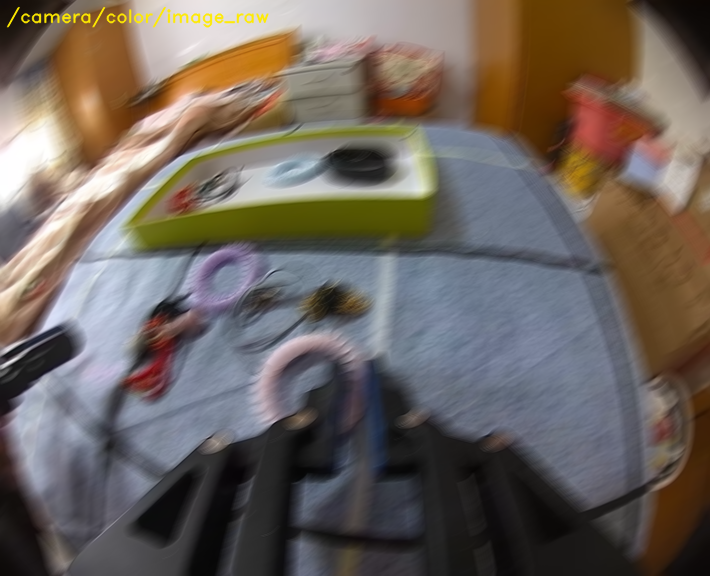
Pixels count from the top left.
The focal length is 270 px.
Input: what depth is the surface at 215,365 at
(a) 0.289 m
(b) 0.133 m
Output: b
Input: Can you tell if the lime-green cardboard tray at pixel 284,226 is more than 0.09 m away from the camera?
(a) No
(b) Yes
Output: b
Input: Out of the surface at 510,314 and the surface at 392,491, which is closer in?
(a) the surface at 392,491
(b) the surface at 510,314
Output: a
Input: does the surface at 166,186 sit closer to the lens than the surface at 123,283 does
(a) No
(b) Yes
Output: a
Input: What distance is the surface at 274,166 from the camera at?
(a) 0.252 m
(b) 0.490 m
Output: a
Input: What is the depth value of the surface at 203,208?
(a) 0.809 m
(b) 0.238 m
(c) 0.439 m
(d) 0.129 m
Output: b
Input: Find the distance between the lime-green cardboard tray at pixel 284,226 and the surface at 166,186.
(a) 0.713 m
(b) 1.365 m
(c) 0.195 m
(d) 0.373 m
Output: c
